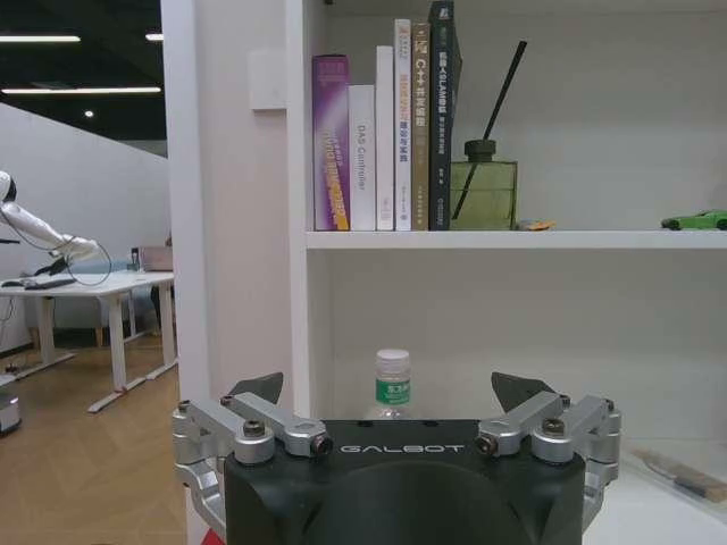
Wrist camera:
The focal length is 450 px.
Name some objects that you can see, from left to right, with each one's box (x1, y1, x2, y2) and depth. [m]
- white desk: [0, 271, 176, 413], 2.747 m
- white box: [248, 49, 286, 111], 0.691 m
- book: [312, 56, 350, 230], 0.513 m
- book: [349, 85, 376, 230], 0.514 m
- clear plastic water bottle: [366, 349, 412, 420], 0.509 m
- book: [375, 47, 394, 230], 0.507 m
- book: [394, 19, 411, 230], 0.496 m
- book: [411, 23, 431, 230], 0.498 m
- book: [429, 0, 462, 230], 0.501 m
- green glass diffuser bottle: [450, 140, 517, 230], 0.576 m
- white desk: [583, 466, 727, 545], 0.551 m
- green toy car: [661, 210, 727, 230], 0.520 m

